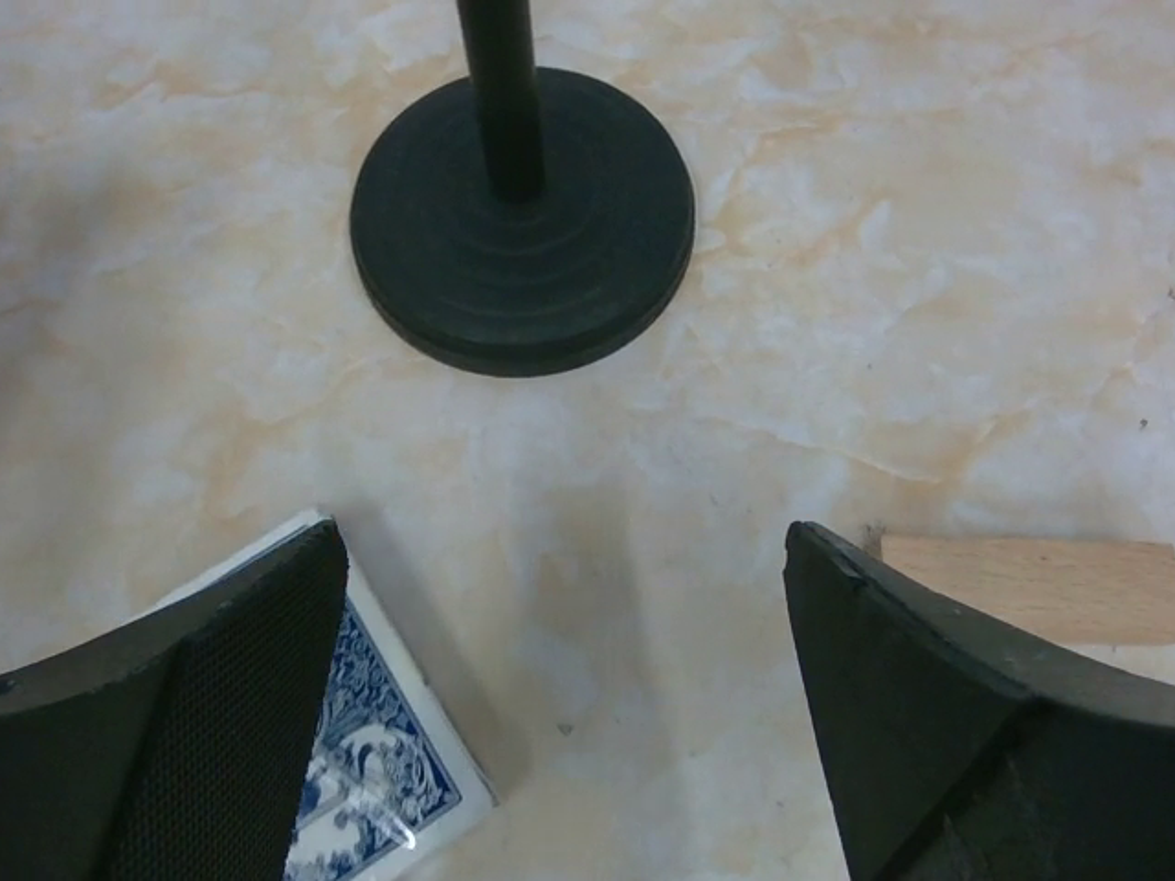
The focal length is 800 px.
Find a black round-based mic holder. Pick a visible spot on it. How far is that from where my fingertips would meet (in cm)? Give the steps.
Where the fingertips would meet: pixel (565, 544), depth ~ 14.9 cm
Black round-based mic holder: pixel (522, 221), depth ~ 24.0 cm
Ahead = object depth - fingertip depth = 24.0 - 14.9 = 9.1 cm
Right of the fingertips ~ -1.3 cm
Down from the fingertips ~ -8.6 cm
Distance = sqrt(ahead**2 + right**2 + down**2) = sqrt(9.1**2 + (-1.3)**2 + (-8.6)**2) = 12.6 cm
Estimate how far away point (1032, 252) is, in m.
0.250
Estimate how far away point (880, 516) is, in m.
0.222
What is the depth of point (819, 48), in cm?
28.3
